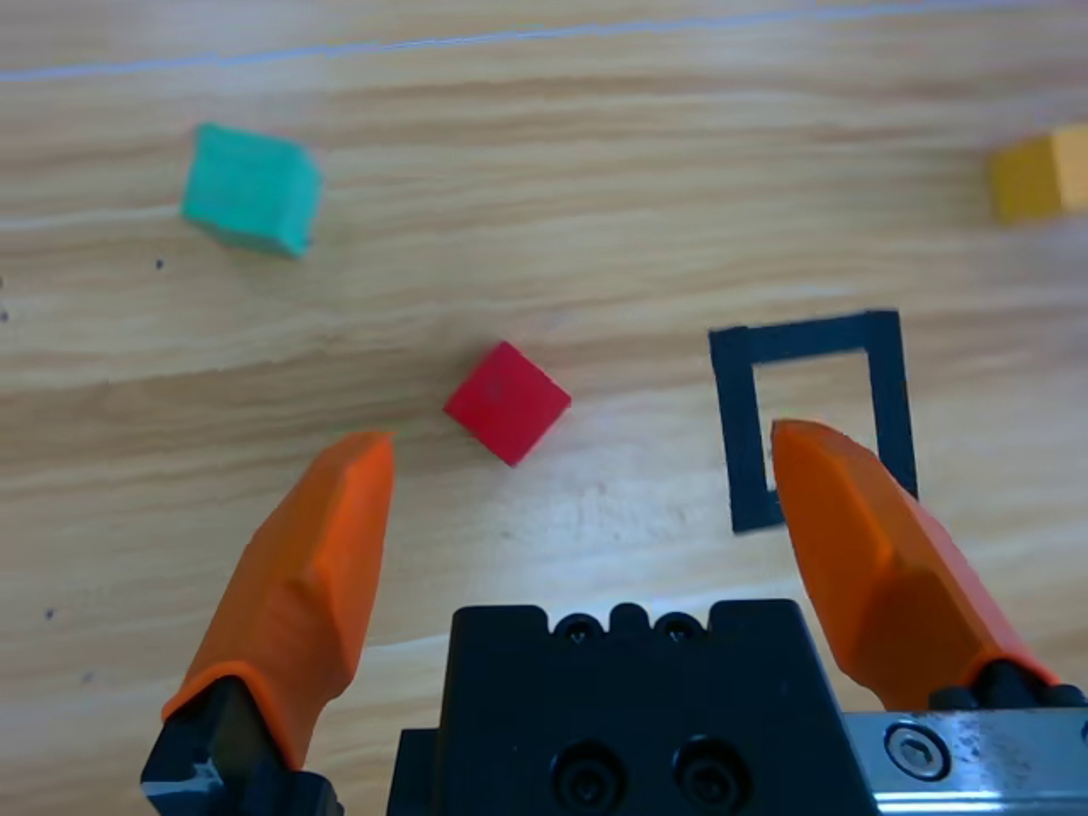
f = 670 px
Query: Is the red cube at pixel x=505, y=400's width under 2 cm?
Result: No
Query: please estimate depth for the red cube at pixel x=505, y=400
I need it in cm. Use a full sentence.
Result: The image puts the red cube at pixel x=505, y=400 at a depth of 28.4 cm.
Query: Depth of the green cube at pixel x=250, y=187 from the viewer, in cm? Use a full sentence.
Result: The green cube at pixel x=250, y=187 sits 27.2 cm from the camera.
